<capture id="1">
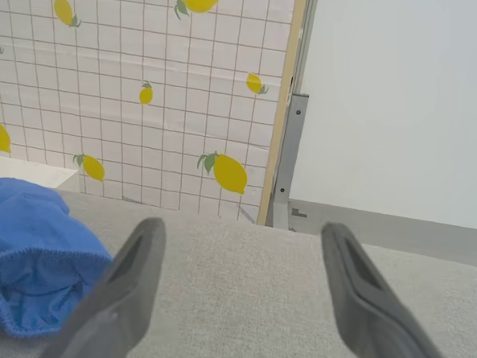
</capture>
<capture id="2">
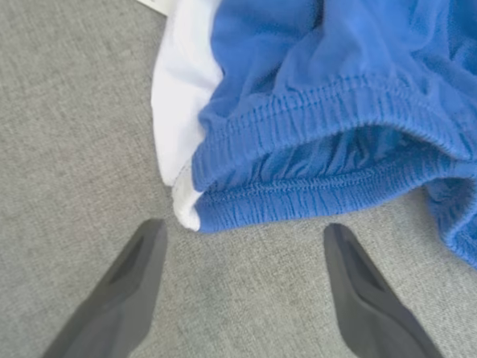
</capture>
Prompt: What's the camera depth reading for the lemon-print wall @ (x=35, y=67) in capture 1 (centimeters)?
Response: 87.2 cm

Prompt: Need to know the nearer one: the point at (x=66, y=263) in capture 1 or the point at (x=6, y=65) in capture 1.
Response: The point at (x=66, y=263) in capture 1

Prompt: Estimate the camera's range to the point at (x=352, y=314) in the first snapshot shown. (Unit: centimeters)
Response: 8.1 cm

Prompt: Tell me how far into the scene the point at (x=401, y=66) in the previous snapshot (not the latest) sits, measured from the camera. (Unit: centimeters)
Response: 95.2 cm

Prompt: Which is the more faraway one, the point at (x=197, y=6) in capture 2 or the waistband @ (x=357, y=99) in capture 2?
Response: The point at (x=197, y=6) in capture 2

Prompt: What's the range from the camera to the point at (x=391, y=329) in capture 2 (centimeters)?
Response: 7.2 cm

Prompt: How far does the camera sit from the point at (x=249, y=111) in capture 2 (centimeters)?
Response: 11.9 cm

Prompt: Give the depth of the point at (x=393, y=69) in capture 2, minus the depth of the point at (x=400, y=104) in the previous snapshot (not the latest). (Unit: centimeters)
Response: -86.3 cm

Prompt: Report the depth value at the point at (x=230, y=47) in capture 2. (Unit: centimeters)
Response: 14.7 cm

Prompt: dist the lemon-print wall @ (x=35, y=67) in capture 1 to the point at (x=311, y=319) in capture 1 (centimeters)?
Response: 84.4 cm

